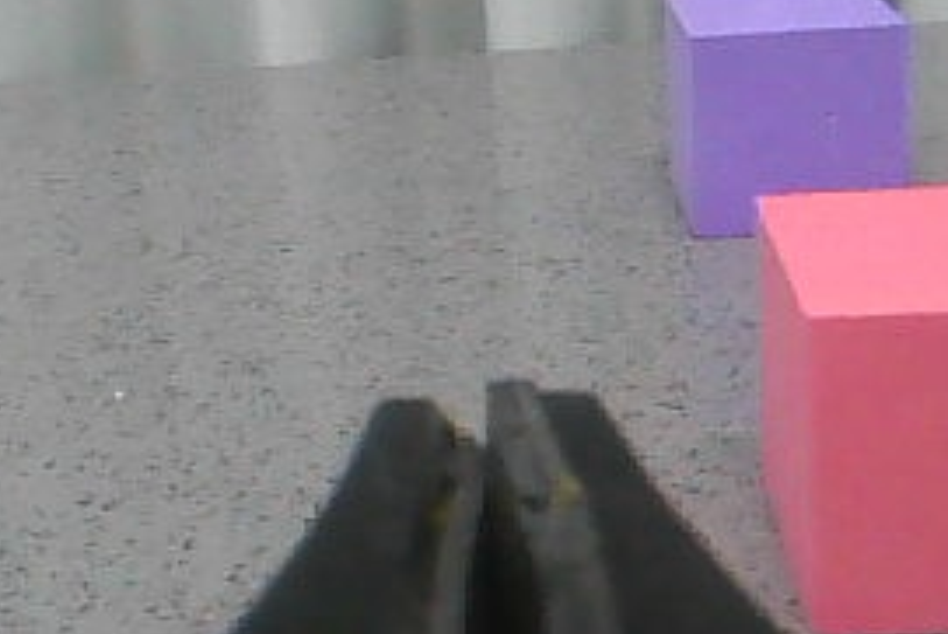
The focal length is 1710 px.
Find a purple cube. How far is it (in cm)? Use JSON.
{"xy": [792, 75], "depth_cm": 47.8}
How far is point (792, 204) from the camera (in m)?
0.332
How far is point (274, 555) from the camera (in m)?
0.336
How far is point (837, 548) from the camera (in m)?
0.293
